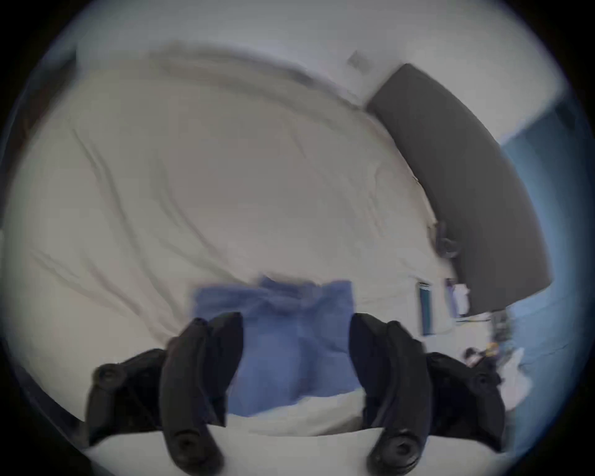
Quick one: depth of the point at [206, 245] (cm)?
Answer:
26.4 cm
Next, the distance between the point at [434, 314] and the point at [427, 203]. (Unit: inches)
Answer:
22.1 in
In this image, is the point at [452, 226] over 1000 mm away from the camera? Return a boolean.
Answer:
false
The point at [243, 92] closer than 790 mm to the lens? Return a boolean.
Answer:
true
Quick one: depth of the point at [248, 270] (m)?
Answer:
0.279 m
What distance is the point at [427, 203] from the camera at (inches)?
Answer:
28.6 in
